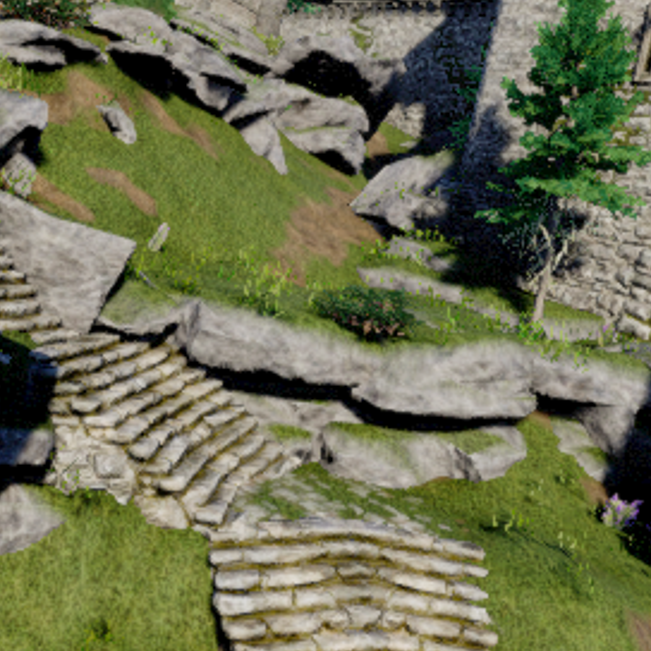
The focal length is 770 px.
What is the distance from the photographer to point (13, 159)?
15047 mm

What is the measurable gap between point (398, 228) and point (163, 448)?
14997 mm

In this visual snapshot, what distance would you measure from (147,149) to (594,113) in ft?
37.9

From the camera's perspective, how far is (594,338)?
809 inches

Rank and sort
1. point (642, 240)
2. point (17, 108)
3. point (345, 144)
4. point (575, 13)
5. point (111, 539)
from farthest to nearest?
point (345, 144) > point (642, 240) > point (575, 13) > point (17, 108) > point (111, 539)

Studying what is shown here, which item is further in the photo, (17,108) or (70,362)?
(17,108)

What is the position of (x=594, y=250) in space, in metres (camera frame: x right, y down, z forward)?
(7.90, -2.31, 22.23)

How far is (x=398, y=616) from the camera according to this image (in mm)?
11208

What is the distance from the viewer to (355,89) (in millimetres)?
33328

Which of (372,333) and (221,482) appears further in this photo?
(372,333)

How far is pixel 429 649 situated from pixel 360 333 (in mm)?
6115

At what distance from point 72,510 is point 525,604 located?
6.47m

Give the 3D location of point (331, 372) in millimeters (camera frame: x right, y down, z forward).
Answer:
(120, 788, 14762)

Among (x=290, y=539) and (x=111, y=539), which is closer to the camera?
(x=111, y=539)

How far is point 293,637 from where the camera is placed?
10498 mm

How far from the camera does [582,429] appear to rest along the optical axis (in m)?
16.8

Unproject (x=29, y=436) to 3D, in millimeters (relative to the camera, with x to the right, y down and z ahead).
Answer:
(-3760, 1341, 10112)

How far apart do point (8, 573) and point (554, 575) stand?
305 inches

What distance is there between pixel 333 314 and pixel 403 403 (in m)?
2.25

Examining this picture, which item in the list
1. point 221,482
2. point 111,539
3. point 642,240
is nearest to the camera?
point 111,539

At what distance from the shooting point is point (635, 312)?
21201 millimetres

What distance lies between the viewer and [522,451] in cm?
1558

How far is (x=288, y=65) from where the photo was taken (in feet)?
104
